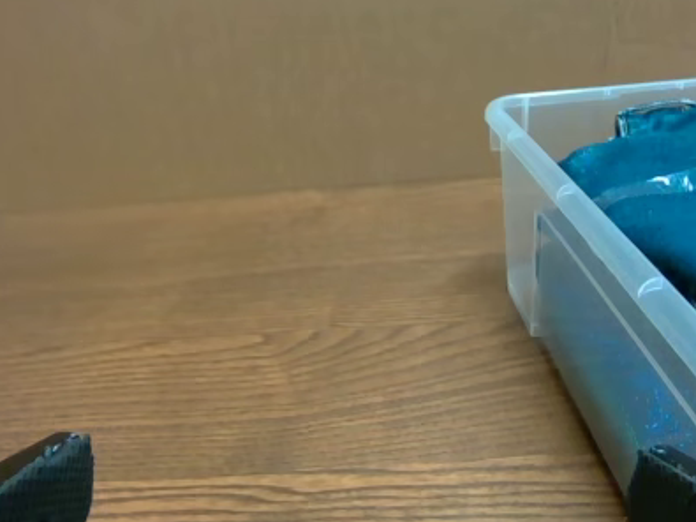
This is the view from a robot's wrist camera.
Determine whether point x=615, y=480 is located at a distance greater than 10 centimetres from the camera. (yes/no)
yes
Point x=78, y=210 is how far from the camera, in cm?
63.7 centimetres
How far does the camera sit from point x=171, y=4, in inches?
21.3 inches
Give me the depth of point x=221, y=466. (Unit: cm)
30.8 centimetres
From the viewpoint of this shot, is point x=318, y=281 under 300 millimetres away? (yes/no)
no
